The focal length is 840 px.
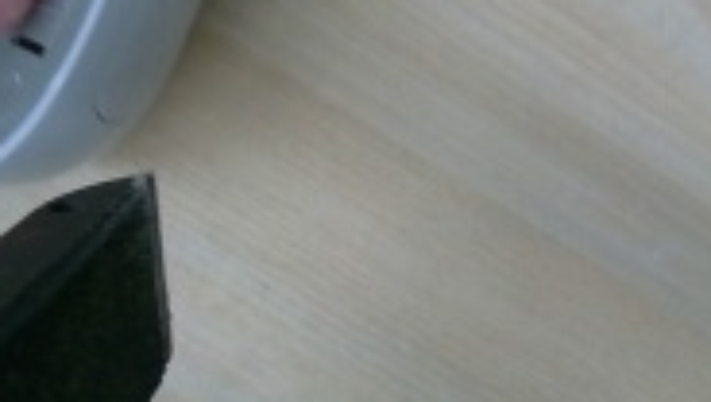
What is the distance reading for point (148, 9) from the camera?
6.50 inches

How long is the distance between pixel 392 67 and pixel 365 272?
0.05m

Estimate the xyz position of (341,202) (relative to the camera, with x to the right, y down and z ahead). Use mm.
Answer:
(-3, 0, 209)

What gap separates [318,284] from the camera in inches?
8.28

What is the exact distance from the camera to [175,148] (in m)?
0.21

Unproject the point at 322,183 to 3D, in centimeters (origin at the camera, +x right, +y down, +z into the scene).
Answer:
(-0.7, -0.4, 20.9)

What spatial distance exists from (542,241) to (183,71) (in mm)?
98

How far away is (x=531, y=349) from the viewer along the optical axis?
0.668 ft

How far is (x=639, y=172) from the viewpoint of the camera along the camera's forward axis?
0.20 metres

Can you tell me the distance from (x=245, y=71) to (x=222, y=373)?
0.245 ft

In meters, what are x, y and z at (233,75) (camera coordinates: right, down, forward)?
(-0.029, -0.031, 0.211)

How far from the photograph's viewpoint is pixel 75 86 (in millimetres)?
162

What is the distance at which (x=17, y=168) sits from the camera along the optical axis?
0.17m

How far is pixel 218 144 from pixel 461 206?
0.06 meters

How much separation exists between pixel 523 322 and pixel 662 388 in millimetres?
37

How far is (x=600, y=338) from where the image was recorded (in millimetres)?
201

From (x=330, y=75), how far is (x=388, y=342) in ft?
0.22

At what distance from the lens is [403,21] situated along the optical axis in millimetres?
205
